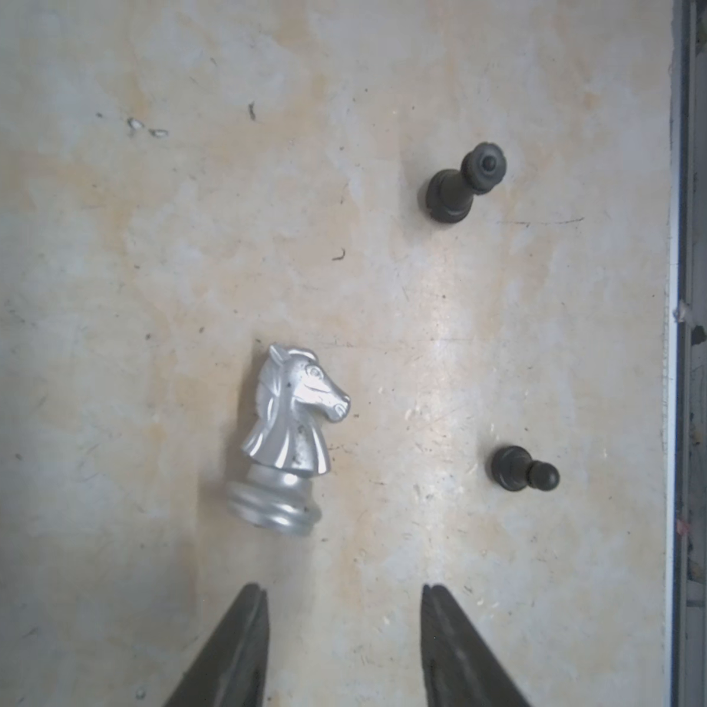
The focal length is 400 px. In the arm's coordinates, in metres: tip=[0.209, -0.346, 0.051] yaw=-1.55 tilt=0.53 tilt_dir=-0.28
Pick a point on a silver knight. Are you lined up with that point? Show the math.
Silver knight: at (287, 440)
Where the gripper would land: (311, 531)
Offset right in the image ≈ -0.009 m
Offset up in the image ≈ 0.031 m
Image right, in the arm's axes = (cos(yaw), sin(yaw)) = (cos(-1.55), sin(-1.55)) = (0.021, -1.000)
Image up, in the arm's axes = (-sin(yaw), cos(yaw)) = (1.000, 0.021)
Move = offset right × image right + offset up × image up = -0.009 × (0.021, -1.000) + 0.031 × (1.000, 0.021) = (0.031, 0.010) m
Target = tip + move = (0.209, -0.346) + (0.031, 0.010) = (0.240, -0.336) m
Length of the move = √(0.031² + 0.010²) = 0.033 m
Lined up (within 0.02 m)? 0.033 ≥ 0.02, so no
